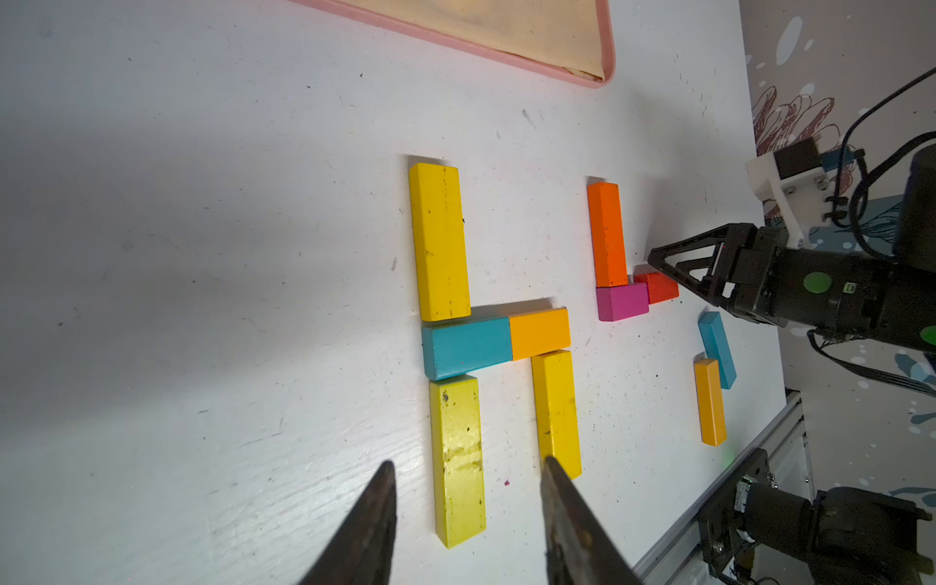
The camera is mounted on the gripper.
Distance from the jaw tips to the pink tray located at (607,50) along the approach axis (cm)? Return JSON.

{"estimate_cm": 31.2}

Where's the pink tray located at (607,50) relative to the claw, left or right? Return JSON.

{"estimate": "right"}

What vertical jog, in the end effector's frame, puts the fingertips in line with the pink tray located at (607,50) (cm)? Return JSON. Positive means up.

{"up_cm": 13.5}

